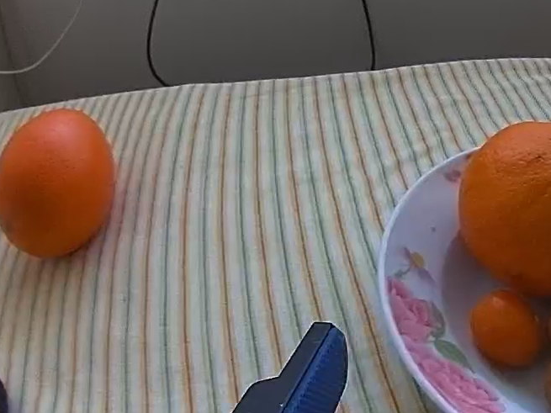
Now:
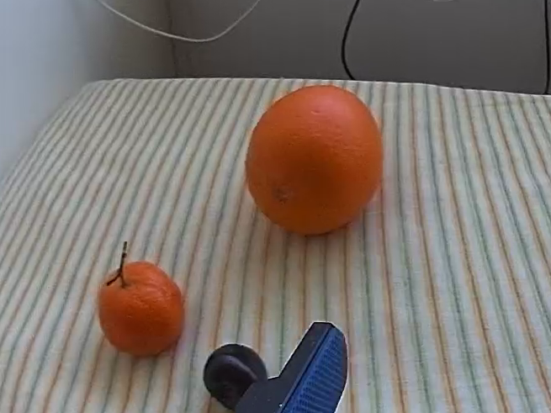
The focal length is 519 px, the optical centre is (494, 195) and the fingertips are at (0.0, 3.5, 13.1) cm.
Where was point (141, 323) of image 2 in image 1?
out of view
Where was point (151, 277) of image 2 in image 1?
out of view
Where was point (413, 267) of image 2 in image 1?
[133, 282]
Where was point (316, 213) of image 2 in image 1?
[42, 238]
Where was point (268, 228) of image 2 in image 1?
[25, 255]
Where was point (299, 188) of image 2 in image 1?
[23, 217]
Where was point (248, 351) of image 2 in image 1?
out of view
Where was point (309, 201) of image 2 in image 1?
[33, 228]
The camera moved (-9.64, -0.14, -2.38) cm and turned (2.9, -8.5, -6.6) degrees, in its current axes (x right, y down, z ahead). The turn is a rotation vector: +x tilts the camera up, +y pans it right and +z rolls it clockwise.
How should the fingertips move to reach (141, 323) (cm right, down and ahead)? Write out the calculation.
Same point in image 1: out of view, so can't triangulate
Estimated depth: about 15.6 cm
Right of the camera: about -13.1 cm
Down from the camera: about 4.7 cm
Offset = (right, down, depth) - fingertips = (-13.1, 4.7, 15.6) - (0.0, 3.5, 13.1) = (-13.1, 1.2, 2.5) cm
Between the fingers? no
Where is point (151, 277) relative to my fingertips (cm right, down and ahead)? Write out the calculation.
Same point in image 1: out of view, so can't triangulate
Estimated depth: about 16.5 cm
Right of the camera: about -13.1 cm
Down from the camera: about 3.1 cm
Offset = (right, down, depth) - fingertips = (-13.1, 3.1, 16.5) - (0.0, 3.5, 13.1) = (-13.1, -0.4, 3.4) cm
Between the fingers? no
